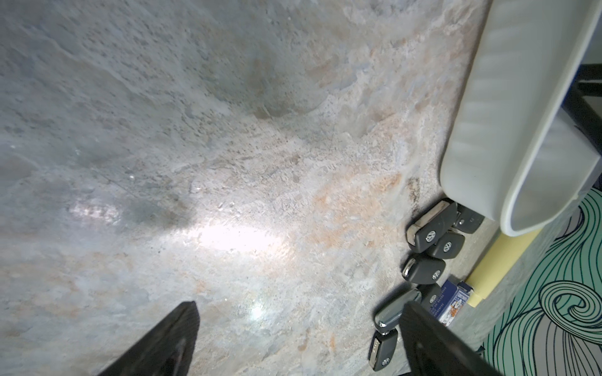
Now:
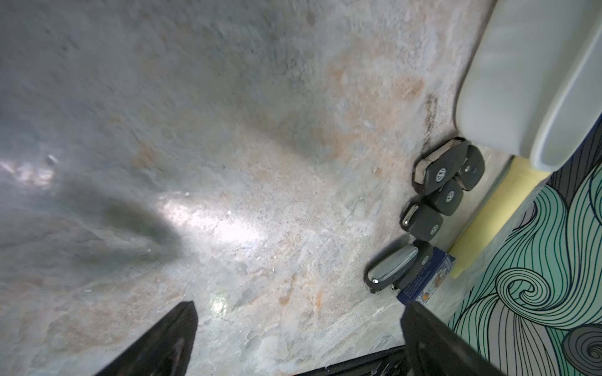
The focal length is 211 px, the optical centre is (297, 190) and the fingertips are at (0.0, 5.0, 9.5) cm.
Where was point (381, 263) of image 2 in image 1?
[386, 308]
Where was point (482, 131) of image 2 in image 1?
[463, 197]
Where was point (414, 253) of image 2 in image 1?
[417, 297]
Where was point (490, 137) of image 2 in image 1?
[470, 203]
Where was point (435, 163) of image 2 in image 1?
[423, 228]
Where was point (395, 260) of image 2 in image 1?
[399, 305]
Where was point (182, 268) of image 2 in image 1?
[226, 340]
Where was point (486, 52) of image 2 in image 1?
[457, 139]
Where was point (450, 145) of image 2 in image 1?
[439, 207]
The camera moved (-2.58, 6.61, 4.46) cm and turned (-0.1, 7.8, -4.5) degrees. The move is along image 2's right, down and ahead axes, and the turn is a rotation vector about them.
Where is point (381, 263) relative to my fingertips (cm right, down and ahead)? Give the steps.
Same point in image 1: (386, 308)
Lens distortion: small, but non-square pixels can throw off triangulation
Depth ≈ 21.7 cm
Right of the camera ≈ 8.6 cm
Down from the camera ≈ 7.0 cm
Offset = (right, down, depth) − fingertips = (8.6, 7.0, 21.7) − (0.0, 5.0, 9.5) = (8.6, 2.0, 12.2) cm
Is that point where the fingertips would close? no
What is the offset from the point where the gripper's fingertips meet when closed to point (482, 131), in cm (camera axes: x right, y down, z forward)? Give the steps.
Same point in image 1: (463, 197)
Lens distortion: small
With the camera's turn undone = (463, 197) rotated by (0.1, -7.8, 4.5) degrees = (420, 207)
Shift in y = 207 − 131 = 76 px
Pixels from centre = 207 − 190 = 17 px
Depth = (focal length × move down − pixels from centre × move ahead) / shift = (211 × 6.61 − 17 × 4.46) / 76 = (1394.71 − 75.82) / 76 = 1318.89 / 76 = 17.4 cm
Right of the camera ≈ 15.3 cm
Down from the camera ≈ -4.7 cm
Offset = (right, down, depth) − fingertips = (15.3, -4.7, 17.4) − (0.0, 5.0, 9.5) = (15.3, -9.7, 7.9) cm
Is that point where the fingertips would close? no
